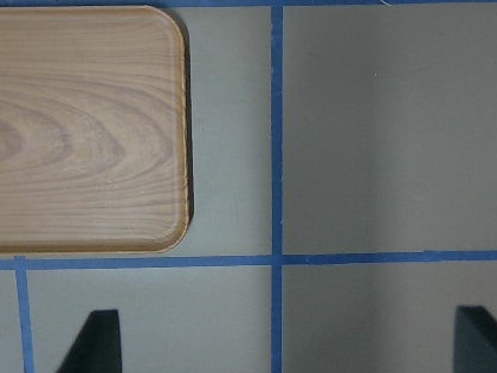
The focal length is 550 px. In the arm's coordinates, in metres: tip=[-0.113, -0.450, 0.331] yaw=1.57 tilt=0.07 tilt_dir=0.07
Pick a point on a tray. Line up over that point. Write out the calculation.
Tray: at (23, 129)
Spot straight below the gripper: (253, 123)
Error right in the image ≈ -0.207 m
Error up in the image ≈ -0.003 m
Image right, in the arm's axes = (cos(yaw), sin(yaw)) = (cos(1.57), sin(1.57)) = (0.001, 1.000)
Image up, in the arm's axes = (-sin(yaw), cos(yaw)) = (-1.000, 0.001)
Move = error right * image right + error up * image up = -0.207 * (0.001, 1.000) + (-0.003) * (-1.000, 0.001) = (0.003, -0.207) m
Target = tip + move = (-0.113, -0.450) + (0.003, -0.207) = (-0.110, -0.657) m
Distance to move = sqrt(0.003^2 + (-0.207)^2) = 0.207 m
Lined up to begin with (within 0.02 m)? 0.207 >= 0.02, so no
